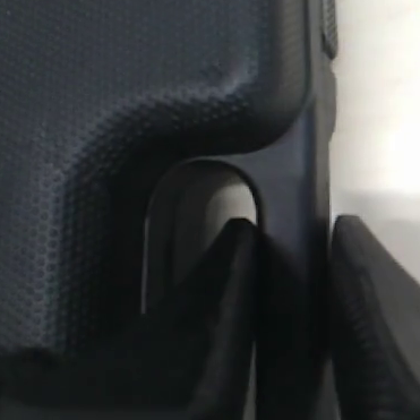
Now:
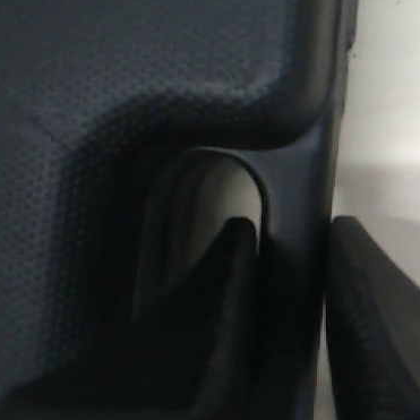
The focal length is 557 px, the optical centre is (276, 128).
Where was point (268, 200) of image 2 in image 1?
moved
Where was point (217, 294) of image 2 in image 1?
on the gripper
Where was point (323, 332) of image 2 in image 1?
moved
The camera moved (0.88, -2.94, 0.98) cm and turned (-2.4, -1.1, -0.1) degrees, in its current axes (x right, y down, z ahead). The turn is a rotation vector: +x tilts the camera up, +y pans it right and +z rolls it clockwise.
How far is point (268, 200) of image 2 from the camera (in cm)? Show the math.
Same point in image 1: it moved, so can't triangulate
Depth: about 11.6 cm
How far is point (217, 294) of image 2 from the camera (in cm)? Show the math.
Same point in image 1: it moves with the camera, so can't triangulate
Depth: about 8.3 cm
